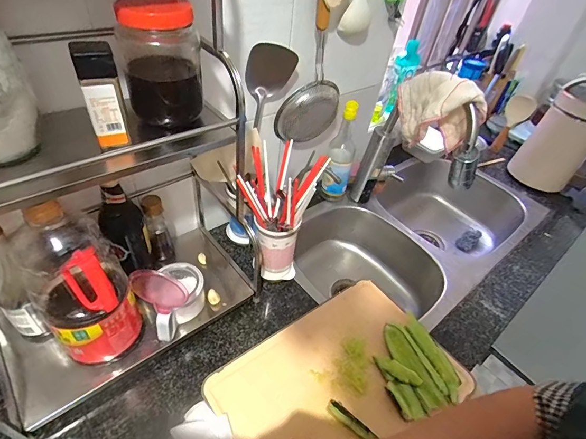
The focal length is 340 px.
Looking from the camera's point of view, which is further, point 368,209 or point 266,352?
point 368,209

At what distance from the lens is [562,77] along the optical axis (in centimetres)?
146.3

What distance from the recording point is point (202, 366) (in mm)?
569

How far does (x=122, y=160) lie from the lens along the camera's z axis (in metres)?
0.42

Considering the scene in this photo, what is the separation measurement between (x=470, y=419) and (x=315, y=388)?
10.66 inches

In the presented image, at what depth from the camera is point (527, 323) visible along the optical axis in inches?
52.73

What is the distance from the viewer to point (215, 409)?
1.680 ft

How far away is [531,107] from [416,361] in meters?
0.97

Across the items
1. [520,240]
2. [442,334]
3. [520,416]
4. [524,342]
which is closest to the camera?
[520,416]

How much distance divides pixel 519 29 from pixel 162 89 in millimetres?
1413

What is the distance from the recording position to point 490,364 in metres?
1.65

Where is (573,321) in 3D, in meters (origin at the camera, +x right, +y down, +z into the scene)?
(1.016, 0.371, 1.241)

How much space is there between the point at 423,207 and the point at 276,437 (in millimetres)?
941

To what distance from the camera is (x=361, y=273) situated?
0.97 m

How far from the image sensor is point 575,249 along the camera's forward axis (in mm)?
1105

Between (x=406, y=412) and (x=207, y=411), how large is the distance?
1.007ft

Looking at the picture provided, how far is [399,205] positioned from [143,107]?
3.256 feet

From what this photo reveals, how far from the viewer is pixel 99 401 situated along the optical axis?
0.52 meters

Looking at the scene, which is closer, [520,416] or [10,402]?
[520,416]

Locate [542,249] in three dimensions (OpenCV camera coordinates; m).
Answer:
(0.668, 0.081, 0.919)

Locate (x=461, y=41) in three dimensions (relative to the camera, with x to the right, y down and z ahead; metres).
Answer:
(0.611, -0.646, 1.255)

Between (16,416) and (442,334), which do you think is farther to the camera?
(442,334)

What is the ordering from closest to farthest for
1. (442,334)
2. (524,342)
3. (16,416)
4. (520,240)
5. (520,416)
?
(520,416) < (16,416) < (442,334) < (520,240) < (524,342)
